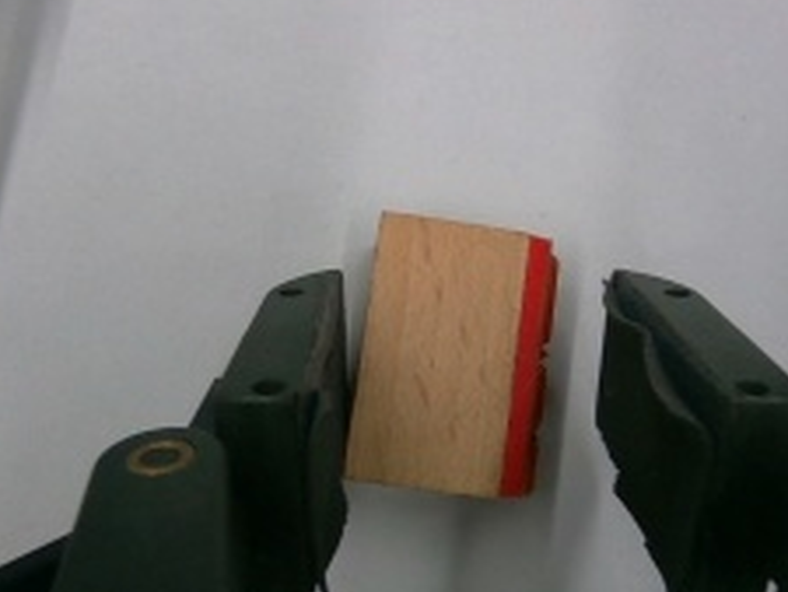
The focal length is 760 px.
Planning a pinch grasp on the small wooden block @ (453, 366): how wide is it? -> 2.5 cm
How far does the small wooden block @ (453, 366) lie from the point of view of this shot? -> 10.0 cm
